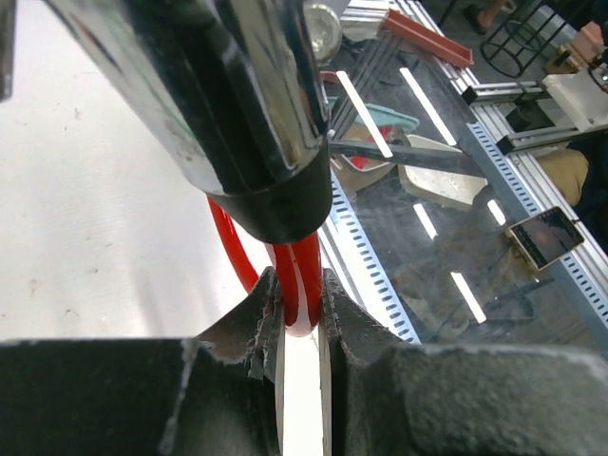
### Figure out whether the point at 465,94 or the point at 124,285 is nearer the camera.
the point at 124,285

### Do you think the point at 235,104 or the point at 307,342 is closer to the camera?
the point at 235,104

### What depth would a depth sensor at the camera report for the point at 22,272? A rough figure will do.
0.34 meters

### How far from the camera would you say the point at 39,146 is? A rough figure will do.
0.40 meters

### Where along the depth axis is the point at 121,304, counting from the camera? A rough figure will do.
0.35 meters

